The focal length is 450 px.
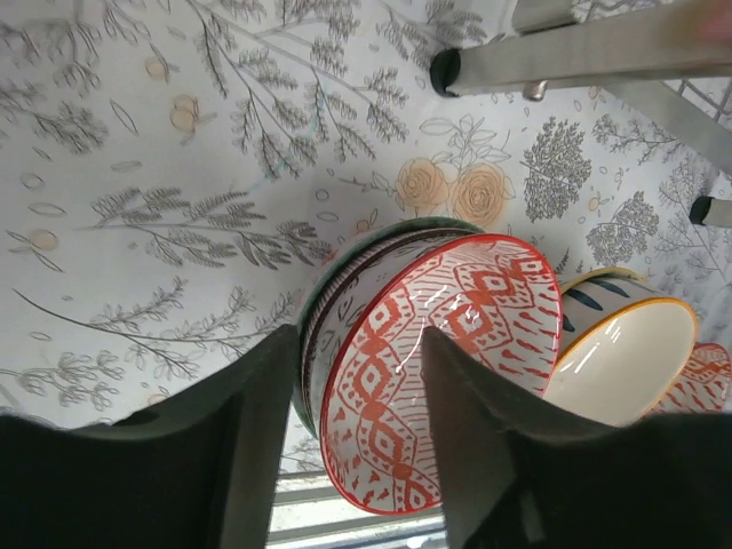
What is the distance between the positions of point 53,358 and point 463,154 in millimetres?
222

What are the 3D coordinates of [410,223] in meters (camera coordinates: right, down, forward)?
(0.016, -0.023, 0.177)

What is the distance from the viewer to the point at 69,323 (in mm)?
188

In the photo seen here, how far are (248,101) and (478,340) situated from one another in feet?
0.503

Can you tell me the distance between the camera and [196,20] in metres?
0.174

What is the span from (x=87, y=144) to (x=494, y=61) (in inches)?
6.71

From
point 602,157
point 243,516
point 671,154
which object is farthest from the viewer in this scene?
point 671,154

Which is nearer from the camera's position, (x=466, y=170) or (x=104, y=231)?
(x=104, y=231)

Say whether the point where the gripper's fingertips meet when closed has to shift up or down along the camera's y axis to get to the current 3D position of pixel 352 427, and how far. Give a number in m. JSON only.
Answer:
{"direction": "down", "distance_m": 0.046}

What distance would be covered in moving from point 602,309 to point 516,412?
16.3cm

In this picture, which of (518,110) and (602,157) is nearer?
(518,110)

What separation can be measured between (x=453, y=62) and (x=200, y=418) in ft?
0.679

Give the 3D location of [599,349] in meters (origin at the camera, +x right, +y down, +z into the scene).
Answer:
(0.145, 0.043, 0.277)

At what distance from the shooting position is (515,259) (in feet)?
0.566

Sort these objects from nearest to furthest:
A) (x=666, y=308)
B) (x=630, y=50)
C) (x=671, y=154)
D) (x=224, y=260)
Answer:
(x=630, y=50) → (x=224, y=260) → (x=666, y=308) → (x=671, y=154)

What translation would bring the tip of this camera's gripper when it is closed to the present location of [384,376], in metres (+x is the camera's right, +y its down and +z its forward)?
(0.011, 0.027, 0.064)

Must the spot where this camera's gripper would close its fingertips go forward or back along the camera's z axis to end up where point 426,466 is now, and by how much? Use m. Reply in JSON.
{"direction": "forward", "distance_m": 0.050}

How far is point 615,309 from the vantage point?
0.213 m

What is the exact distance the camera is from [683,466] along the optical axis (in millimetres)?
34

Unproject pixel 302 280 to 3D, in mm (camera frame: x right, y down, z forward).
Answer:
(-34, 0, 228)

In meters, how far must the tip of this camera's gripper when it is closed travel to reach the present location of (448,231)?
0.056

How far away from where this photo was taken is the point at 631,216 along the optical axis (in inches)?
12.64

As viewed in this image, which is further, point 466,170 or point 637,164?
point 637,164

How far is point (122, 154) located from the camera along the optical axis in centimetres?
17.7

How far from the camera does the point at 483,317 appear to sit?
21.5 centimetres

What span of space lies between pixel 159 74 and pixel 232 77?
0.028m

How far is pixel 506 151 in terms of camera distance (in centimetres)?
25.6
